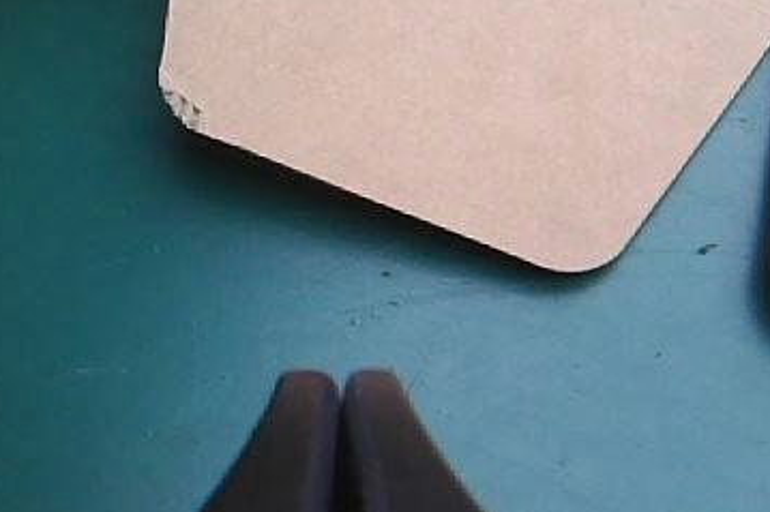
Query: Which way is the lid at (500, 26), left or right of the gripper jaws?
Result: right
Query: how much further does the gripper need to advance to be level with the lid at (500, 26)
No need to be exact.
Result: About 7 inches along the axis.
